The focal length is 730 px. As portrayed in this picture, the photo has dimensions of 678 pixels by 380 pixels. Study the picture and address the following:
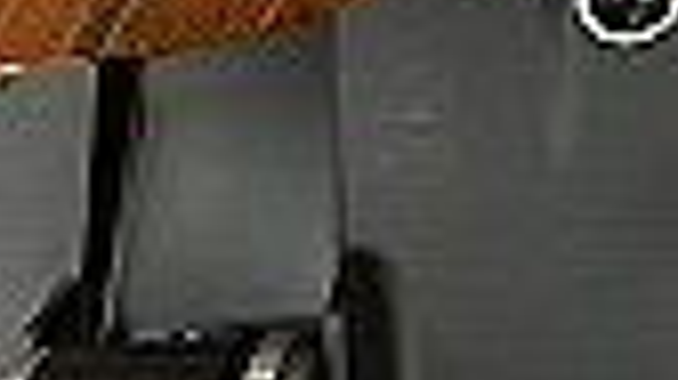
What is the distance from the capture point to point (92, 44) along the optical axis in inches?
34.51

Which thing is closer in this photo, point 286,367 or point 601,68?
point 286,367

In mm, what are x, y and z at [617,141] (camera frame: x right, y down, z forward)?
(152, -26, 419)

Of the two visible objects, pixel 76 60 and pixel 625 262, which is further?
pixel 76 60

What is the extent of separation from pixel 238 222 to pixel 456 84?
0.17 m

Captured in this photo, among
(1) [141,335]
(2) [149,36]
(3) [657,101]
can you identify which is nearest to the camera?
(3) [657,101]

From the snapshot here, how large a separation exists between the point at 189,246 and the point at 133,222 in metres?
0.06

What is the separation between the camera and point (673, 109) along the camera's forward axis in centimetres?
41.7

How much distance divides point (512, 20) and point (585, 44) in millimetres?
44

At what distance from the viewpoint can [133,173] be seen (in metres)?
0.55

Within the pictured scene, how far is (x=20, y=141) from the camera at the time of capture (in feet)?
1.83

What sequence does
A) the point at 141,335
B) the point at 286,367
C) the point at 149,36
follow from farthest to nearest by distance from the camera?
the point at 149,36 → the point at 141,335 → the point at 286,367

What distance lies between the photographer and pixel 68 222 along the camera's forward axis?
523mm

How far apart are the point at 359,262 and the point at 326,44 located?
16.0 centimetres

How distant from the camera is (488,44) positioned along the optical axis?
45.1cm

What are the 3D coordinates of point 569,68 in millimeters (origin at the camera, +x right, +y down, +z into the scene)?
(129, -68, 435)

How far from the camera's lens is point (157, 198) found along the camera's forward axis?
53.5 centimetres

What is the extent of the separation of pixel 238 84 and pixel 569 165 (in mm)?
236

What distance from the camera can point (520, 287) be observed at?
1.328ft

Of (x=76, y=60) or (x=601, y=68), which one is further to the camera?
(x=76, y=60)

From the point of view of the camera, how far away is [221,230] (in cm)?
50.4

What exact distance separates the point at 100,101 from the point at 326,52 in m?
0.18

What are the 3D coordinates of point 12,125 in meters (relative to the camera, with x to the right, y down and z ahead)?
(-0.259, -0.051, 0.565)
